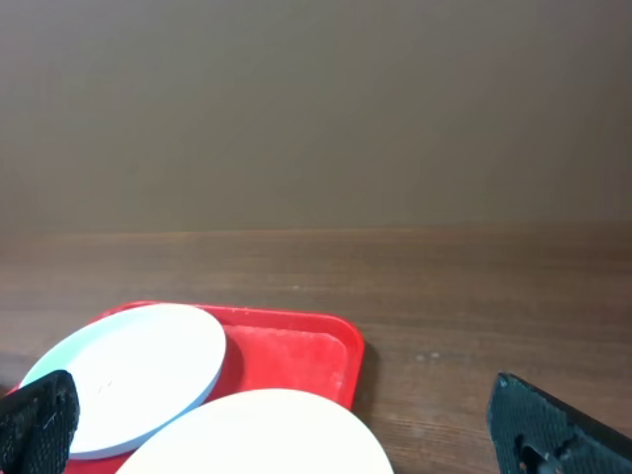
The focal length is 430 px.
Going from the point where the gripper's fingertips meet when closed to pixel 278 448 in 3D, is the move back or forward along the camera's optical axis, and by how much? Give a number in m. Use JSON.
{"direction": "forward", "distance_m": 0.194}

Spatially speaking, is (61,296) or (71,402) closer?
(71,402)

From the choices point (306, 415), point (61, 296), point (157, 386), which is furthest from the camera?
point (61, 296)

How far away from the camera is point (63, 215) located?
2.381ft

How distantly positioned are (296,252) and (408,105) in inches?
9.34

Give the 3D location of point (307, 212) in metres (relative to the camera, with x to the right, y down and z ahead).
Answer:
(-0.014, -0.036, 0.640)

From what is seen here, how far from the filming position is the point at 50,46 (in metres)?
0.591

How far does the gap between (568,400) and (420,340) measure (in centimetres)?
11.7

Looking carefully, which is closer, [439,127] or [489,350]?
[489,350]

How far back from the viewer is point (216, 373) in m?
0.348

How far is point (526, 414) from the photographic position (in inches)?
3.33

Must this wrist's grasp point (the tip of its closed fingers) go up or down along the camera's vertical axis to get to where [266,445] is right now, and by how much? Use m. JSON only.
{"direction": "down", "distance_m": 0.109}

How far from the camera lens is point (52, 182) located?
699mm

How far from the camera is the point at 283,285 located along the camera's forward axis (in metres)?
0.506

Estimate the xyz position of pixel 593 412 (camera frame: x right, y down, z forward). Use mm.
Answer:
(191, 122, 309)

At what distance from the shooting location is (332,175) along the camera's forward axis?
607mm

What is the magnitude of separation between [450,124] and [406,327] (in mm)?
277

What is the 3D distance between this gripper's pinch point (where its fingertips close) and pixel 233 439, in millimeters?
235

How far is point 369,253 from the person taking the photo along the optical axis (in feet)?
1.832

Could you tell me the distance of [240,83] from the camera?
1.868ft

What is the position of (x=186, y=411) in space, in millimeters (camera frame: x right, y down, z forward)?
(-101, 136, 324)

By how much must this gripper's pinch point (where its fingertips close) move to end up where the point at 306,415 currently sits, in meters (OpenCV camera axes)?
(0.000, 0.090, 0.203)

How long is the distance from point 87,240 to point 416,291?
1.824 feet

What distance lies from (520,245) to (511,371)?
0.753 ft

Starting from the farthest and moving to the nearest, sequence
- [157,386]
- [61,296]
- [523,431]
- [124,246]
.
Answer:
[124,246] > [61,296] > [157,386] > [523,431]

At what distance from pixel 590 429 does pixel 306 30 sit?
1.773 ft
